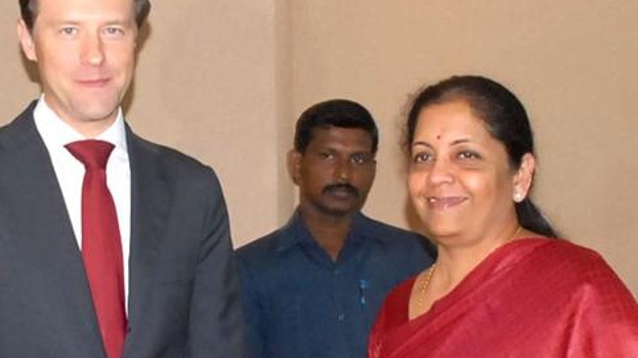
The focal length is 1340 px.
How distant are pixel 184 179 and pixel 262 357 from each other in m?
1.30

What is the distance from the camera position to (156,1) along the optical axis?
406 cm

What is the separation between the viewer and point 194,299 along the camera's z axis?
253cm

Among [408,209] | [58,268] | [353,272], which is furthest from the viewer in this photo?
[408,209]

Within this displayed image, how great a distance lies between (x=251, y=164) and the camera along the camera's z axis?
4092 mm

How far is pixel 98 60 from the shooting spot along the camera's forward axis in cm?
237

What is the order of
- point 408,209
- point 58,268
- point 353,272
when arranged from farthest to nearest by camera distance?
1. point 408,209
2. point 353,272
3. point 58,268

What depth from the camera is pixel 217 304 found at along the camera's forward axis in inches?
99.8

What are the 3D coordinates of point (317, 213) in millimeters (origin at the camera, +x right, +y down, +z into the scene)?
(-4, 101, 3918)

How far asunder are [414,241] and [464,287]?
4.75 ft

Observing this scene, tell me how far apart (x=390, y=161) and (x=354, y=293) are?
2.99 ft

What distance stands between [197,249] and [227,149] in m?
1.56

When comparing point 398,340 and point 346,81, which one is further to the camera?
point 346,81

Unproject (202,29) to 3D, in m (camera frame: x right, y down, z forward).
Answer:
(-0.35, -0.46, 4.07)

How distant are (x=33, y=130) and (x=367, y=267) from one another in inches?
63.5

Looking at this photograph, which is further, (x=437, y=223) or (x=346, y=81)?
(x=346, y=81)

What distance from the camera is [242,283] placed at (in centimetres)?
383

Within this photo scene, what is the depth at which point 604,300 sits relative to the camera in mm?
2378

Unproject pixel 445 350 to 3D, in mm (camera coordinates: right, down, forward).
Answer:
(233, 316, 2462)

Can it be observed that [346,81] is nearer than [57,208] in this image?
No

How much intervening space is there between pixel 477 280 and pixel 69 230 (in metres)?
0.77

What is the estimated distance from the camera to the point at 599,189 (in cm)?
466

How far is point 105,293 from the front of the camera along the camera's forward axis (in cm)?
238
